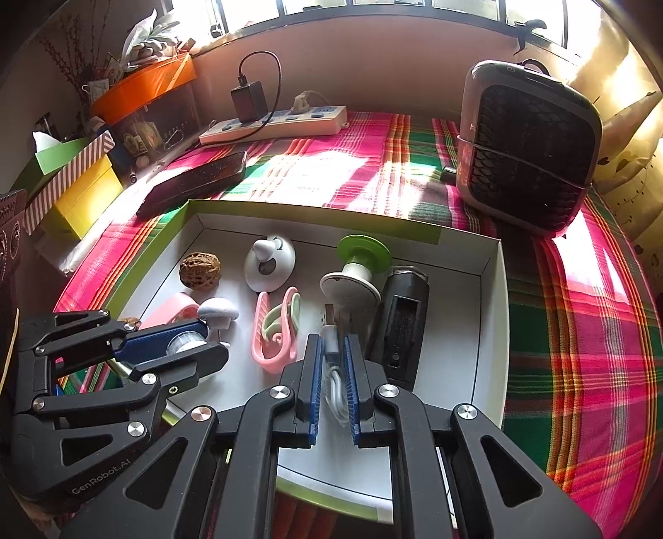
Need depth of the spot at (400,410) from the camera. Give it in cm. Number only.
6.9

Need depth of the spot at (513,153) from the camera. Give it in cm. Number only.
12.8

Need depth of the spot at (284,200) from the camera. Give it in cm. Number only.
22.4

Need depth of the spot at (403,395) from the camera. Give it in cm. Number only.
7.6

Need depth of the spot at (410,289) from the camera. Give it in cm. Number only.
12.7

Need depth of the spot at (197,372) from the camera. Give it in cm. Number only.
10.7

